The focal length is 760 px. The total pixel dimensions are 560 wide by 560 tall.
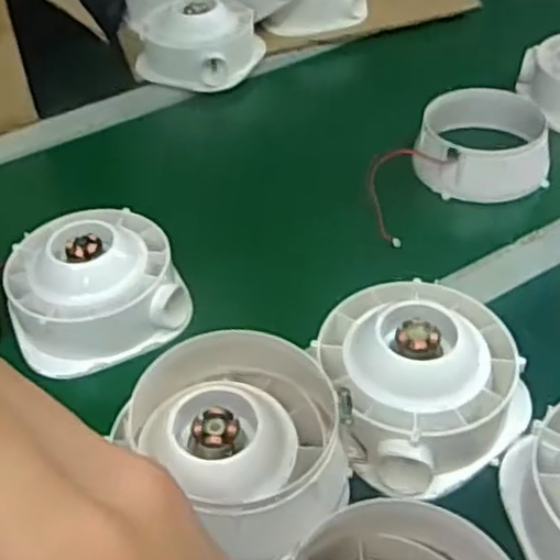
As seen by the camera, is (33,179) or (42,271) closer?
(42,271)

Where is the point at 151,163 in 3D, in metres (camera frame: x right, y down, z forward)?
(-0.148, -0.134, 0.863)

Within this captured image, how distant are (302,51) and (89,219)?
41.3 cm

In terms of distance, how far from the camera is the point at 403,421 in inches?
18.33

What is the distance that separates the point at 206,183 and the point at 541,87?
38.3 centimetres

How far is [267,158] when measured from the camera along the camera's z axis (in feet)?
2.962

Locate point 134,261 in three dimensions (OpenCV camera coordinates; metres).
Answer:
(-0.112, -0.015, 0.583)

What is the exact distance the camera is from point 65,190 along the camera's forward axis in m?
0.855

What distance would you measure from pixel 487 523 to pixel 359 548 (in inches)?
3.93

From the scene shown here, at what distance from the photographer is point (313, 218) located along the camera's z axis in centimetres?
94.3

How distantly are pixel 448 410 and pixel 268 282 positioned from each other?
48.4 cm

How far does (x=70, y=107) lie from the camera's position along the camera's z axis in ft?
2.767

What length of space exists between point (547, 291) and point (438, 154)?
0.171m

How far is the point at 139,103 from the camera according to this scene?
2.804 ft

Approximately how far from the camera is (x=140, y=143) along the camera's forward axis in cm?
85.2

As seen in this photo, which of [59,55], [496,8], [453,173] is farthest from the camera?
[496,8]

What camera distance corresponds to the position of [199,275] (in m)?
0.908

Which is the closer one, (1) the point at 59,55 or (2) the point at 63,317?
(2) the point at 63,317

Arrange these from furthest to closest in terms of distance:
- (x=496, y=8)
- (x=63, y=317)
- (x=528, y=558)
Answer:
1. (x=496, y=8)
2. (x=63, y=317)
3. (x=528, y=558)

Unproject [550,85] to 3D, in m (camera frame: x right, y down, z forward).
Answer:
(0.280, -0.202, 0.781)

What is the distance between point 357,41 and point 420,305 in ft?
1.742

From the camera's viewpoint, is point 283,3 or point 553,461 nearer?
point 553,461

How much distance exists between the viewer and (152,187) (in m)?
0.873
